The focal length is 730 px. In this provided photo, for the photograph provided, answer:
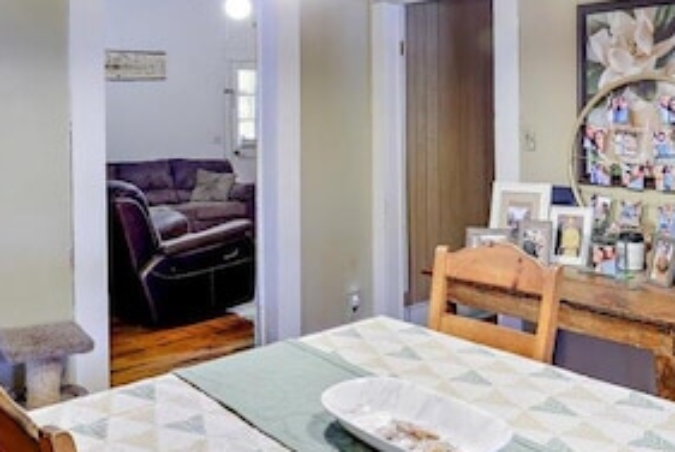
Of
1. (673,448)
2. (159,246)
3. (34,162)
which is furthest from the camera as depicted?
(159,246)

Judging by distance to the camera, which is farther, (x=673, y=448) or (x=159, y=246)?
(x=159, y=246)

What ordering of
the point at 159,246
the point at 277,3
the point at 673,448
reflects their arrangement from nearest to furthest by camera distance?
1. the point at 673,448
2. the point at 277,3
3. the point at 159,246

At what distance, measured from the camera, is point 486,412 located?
153cm

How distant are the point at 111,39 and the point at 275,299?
4.43m

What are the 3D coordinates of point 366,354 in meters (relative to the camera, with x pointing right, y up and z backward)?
(0.08, -0.32, -1.93)

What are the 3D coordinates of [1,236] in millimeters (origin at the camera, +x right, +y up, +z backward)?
(-1240, -19, -2994)

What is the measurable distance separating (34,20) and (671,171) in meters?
2.50

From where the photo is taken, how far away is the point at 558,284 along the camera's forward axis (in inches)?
73.4

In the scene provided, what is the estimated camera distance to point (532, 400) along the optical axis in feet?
5.25

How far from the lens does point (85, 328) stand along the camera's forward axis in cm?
321

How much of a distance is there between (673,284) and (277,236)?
6.35 ft

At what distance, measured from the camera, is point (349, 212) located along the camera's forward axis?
13.1 feet

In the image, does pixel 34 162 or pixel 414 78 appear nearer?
pixel 34 162

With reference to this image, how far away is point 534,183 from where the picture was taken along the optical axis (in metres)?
3.03

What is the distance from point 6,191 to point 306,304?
1.51 m

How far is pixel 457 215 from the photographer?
459 cm

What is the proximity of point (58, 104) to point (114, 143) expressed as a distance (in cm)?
439

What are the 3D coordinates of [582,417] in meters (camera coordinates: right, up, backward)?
(0.50, -0.38, -1.50)

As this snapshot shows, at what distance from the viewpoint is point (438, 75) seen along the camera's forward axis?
4334 millimetres

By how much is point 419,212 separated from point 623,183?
1626mm

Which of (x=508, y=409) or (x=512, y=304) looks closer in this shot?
(x=508, y=409)

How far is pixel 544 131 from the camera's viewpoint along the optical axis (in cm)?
307
